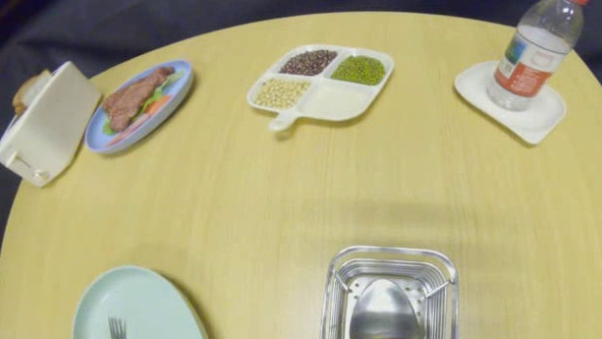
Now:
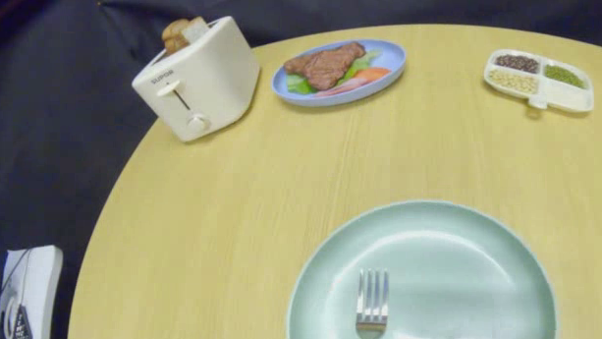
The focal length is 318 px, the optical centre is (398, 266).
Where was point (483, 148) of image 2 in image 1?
[210, 187]
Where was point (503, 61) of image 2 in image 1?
[291, 64]
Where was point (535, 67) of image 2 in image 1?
[325, 64]
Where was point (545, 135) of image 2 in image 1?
[285, 158]
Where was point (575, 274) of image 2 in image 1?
[258, 329]
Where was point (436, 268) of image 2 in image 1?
[145, 319]
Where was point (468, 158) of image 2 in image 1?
[193, 202]
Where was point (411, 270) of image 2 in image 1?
[133, 319]
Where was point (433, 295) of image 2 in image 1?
out of view
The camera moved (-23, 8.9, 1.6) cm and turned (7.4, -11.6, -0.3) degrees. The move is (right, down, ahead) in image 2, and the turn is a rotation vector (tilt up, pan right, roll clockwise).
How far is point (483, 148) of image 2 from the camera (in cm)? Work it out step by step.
Match in image 1: (210, 187)
Lens distortion: too large to triangulate
Depth ≈ 31.3 cm
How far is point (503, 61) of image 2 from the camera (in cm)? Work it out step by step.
Match in image 1: (291, 64)
Lens distortion: too large to triangulate
Depth ≈ 37.1 cm
